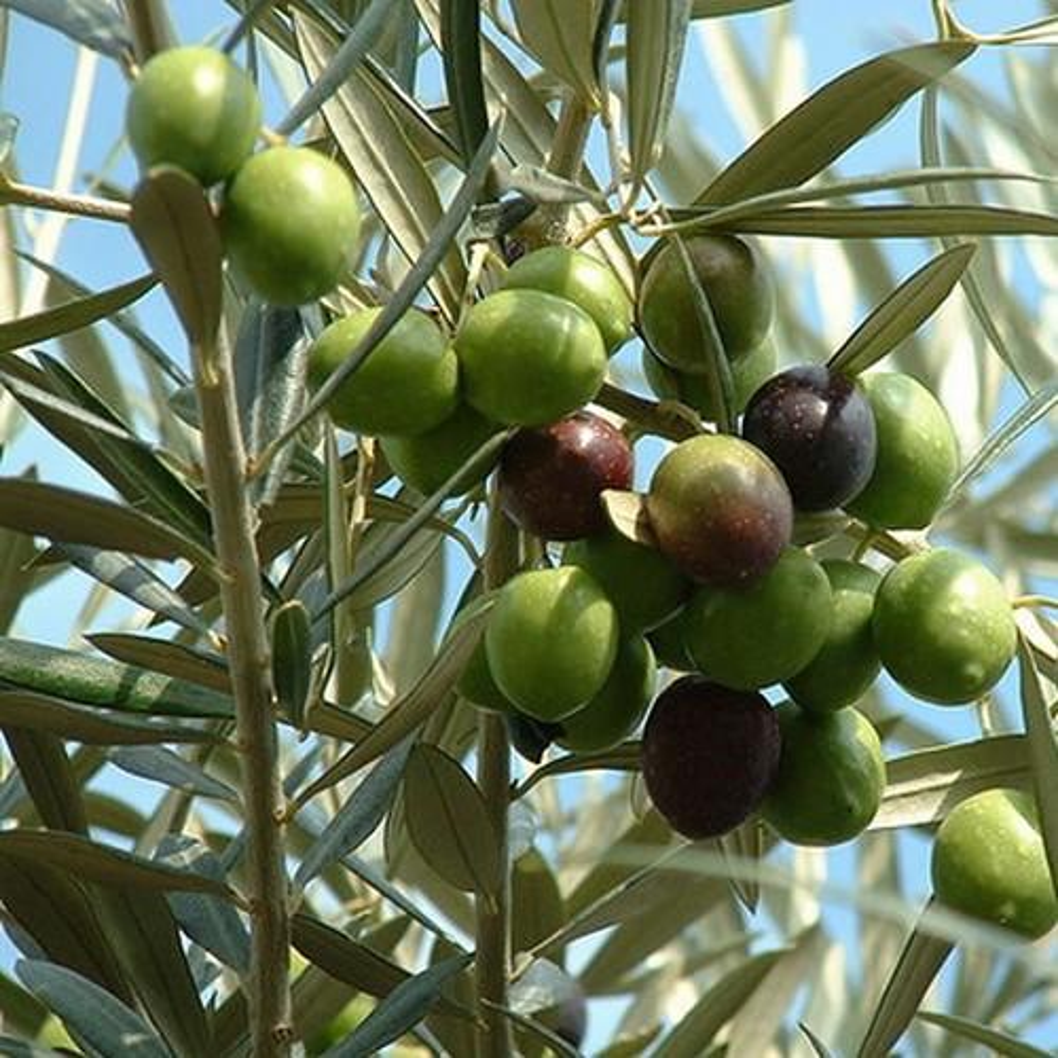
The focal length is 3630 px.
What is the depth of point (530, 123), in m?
0.569
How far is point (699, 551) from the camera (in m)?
0.499
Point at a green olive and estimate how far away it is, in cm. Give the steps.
Position in the image: (290, 223)
Opposite edges: (288, 147), (293, 303)
Apparent size = √((293 - 288)² + (303 - 147)²) = 156 px
Real size ≈ 1.9 cm
Depth = focal length × real size / apparent size = 3630 × 1.9 / 156 = 44.2 cm
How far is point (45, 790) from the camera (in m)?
0.556
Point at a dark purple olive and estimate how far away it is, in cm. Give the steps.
Position in the image: (709, 756)
Opposite edges: (699, 838), (716, 684)
Apparent size = √((716 - 699)² + (838 - 684)²) = 155 px
Real size ≈ 2.2 cm
Depth = focal length × real size / apparent size = 3630 × 2.2 / 155 = 51.5 cm
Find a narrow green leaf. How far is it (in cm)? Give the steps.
Position in the image: (384, 168)
Opposite edges: (299, 15), (455, 316)
Apparent size = √((455 - 299)² + (316 - 15)²) = 339 px
Real size ≈ 4.9 cm
Depth = focal length × real size / apparent size = 3630 × 4.9 / 339 = 52.5 cm
